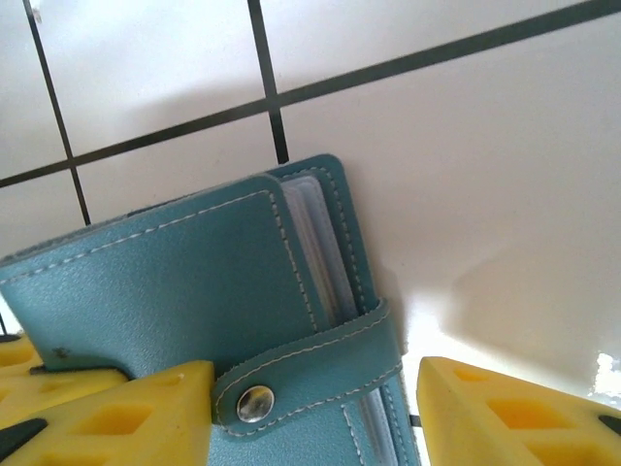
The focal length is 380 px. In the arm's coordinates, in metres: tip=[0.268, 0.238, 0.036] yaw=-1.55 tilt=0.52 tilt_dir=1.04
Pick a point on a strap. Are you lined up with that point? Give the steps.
Strap: pixel (333, 366)
Spot straight below the gripper: (318, 378)
Error right in the image ≈ 0.003 m
Error up in the image ≈ 0.003 m
Image right, in the arm's axes = (cos(yaw), sin(yaw)) = (cos(-1.55), sin(-1.55)) = (0.021, -1.000)
Image up, in the arm's axes = (-sin(yaw), cos(yaw)) = (1.000, 0.021)
Move = error right × image right + error up × image up = 0.003 × (0.021, -1.000) + 0.003 × (1.000, 0.021) = (0.003, -0.003) m
New position = tip + move = (0.268, 0.238) + (0.003, -0.003) = (0.271, 0.235) m
Distance to move = √(0.003² + (-0.003)²) = 0.004 m
Lined up (within 0.02 m)? 0.004 < 0.02, so yes
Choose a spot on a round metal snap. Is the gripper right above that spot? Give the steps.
Round metal snap: pixel (255, 403)
Spot straight below the gripper: (318, 378)
Error right in the image ≈ -0.011 m
Error up in the image ≈ -0.003 m
Image right, in the arm's axes = (cos(yaw), sin(yaw)) = (cos(-1.55), sin(-1.55)) = (0.021, -1.000)
Image up, in the arm's axes = (-sin(yaw), cos(yaw)) = (1.000, 0.021)
Move = error right × image right + error up × image up = -0.011 × (0.021, -1.000) + (-0.003) × (1.000, 0.021) = (-0.003, 0.011) m
New position = tip + move = (0.268, 0.238) + (-0.003, 0.011) = (0.265, 0.249) m
Distance to move = √((-0.003)² + 0.011²) = 0.011 m
Lined up (within 0.02 m)? 0.011 < 0.02, so yes
